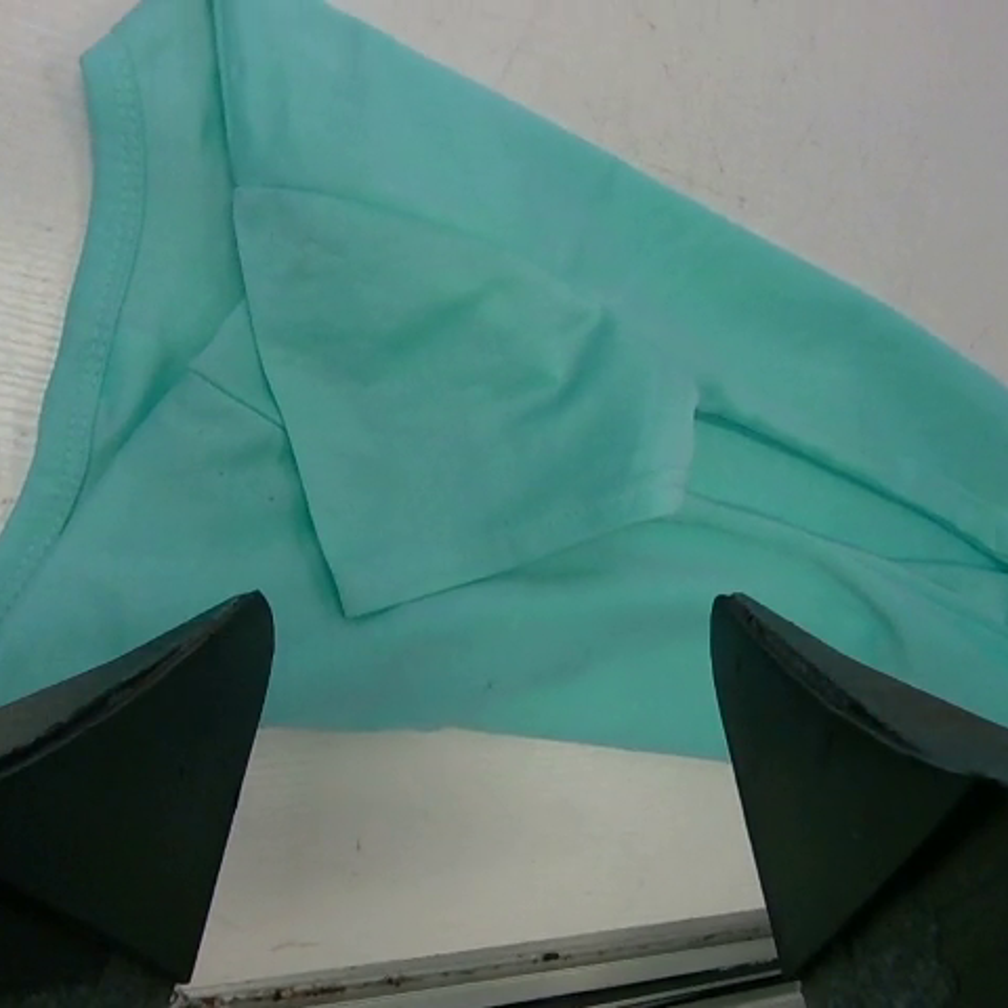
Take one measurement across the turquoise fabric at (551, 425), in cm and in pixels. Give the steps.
Actual size ≈ 22.6 cm
Edge pixels: (533, 736), (569, 136)
Size in pixels = √((569 − 533)² + (736 − 136)²) = 601 px
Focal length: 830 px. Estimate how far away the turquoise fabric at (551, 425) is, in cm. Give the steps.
Depth = focal length × actual size / size in pixels = 830 × 22.6 / 601 = 31.2 cm
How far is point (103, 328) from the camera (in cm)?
23.9
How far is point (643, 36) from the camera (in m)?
0.330
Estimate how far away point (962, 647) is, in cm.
41.4
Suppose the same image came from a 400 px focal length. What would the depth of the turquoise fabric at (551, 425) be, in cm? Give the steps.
Depth = focal length × actual size / size in pixels = 400 × 22.6 / 601 = 15.0 cm
